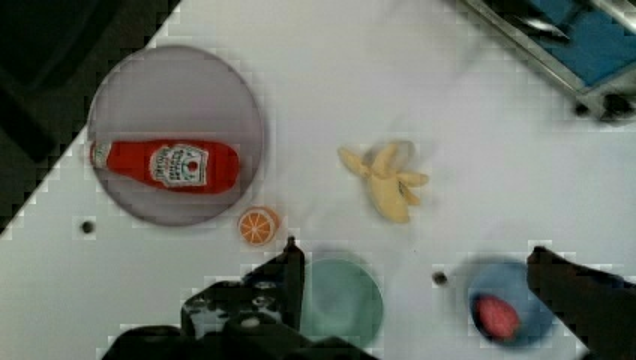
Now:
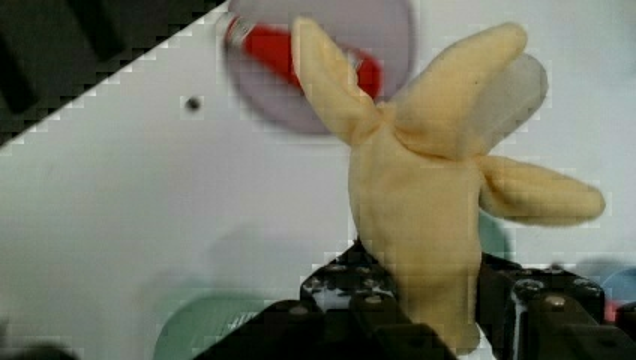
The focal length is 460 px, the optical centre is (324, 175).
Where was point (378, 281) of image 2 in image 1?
on the gripper
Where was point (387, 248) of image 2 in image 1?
moved
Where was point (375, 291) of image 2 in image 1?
on the gripper
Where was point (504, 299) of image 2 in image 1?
on the gripper
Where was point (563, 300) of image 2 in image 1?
on the gripper
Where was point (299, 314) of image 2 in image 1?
on the gripper
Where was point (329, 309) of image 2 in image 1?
on the gripper
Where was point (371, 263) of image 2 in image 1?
on the gripper
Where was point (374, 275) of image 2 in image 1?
on the gripper
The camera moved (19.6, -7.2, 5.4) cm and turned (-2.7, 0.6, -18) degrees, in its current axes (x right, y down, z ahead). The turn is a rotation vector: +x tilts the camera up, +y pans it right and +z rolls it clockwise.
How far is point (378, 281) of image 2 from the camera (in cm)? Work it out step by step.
Match in image 1: it moves with the camera, so can't triangulate
Estimated depth ≈ 12.5 cm
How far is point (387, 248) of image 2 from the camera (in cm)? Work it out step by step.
Match in image 1: it moved, so can't triangulate
Estimated depth ≈ 15.7 cm
